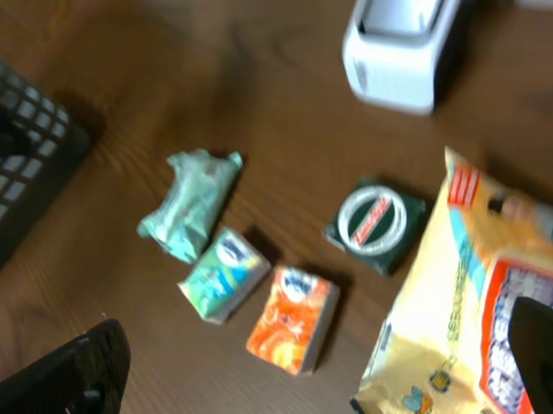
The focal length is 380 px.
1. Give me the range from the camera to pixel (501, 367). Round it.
Approximately 0.20 metres
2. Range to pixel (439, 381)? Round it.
Approximately 0.22 metres
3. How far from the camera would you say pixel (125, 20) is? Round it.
Approximately 0.69 metres
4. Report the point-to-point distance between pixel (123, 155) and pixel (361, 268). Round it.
Approximately 0.38 metres
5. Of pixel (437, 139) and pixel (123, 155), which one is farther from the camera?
Pixel (123, 155)
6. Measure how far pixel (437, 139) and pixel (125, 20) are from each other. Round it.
Approximately 0.62 metres
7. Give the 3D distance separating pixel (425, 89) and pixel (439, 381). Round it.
Approximately 0.23 metres
